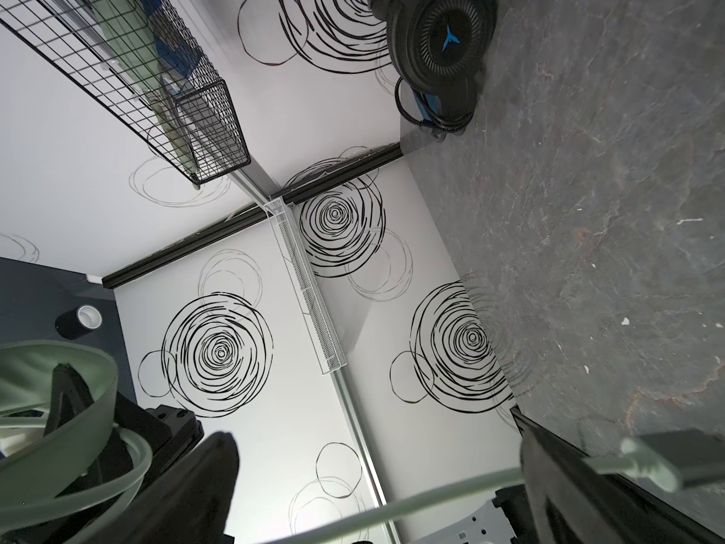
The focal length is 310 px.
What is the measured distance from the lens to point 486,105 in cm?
35.1

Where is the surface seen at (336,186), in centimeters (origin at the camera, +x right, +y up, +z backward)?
(-7.6, 24.2, -92.2)

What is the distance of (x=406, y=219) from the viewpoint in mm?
873

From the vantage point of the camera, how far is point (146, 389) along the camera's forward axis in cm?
88.4

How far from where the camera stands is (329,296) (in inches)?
34.07

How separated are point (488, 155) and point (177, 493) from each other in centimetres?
42.8

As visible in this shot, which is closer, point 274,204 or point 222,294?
point 274,204

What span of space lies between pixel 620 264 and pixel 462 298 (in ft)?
1.877

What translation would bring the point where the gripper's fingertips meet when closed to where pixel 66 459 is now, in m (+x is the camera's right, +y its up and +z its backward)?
(-0.158, -0.041, -0.073)

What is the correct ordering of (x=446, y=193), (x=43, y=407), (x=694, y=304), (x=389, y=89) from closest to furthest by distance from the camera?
(x=694, y=304)
(x=43, y=407)
(x=446, y=193)
(x=389, y=89)

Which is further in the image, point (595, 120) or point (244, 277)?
point (244, 277)

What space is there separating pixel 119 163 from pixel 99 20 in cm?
43.2

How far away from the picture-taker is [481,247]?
534mm

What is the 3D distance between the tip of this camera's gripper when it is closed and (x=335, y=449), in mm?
789

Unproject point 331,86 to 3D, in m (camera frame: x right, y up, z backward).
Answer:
(-0.065, 0.371, -0.650)

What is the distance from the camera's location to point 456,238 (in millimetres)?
655

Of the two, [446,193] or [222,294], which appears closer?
[446,193]

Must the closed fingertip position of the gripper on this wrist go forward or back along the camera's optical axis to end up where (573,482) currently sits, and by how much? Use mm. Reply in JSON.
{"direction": "back", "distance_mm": 26}

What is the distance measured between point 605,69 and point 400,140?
645 mm

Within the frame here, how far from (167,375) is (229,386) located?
0.187 meters

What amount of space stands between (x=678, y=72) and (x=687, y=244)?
99mm

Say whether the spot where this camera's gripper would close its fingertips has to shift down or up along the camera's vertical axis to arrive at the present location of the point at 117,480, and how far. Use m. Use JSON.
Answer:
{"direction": "down", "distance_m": 0.069}

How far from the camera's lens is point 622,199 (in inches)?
8.72

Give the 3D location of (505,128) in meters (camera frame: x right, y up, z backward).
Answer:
(0.162, 0.151, -0.334)

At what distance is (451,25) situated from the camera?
0.876ft

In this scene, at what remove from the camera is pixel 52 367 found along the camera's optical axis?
0.674 feet

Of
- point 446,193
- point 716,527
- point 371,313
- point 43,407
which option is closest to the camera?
point 43,407
